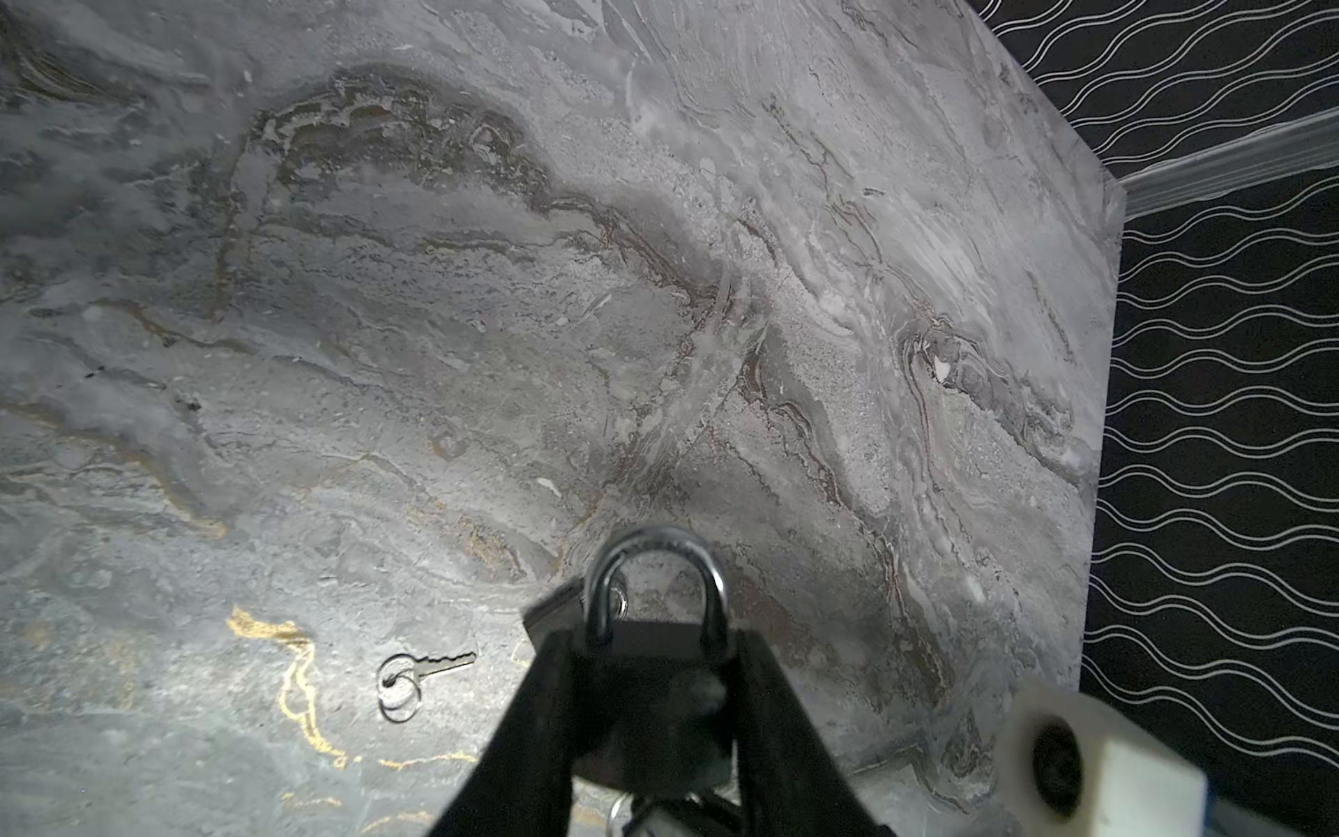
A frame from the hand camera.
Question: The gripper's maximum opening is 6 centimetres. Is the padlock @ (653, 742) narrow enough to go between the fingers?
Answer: yes

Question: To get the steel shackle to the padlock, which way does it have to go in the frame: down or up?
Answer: down

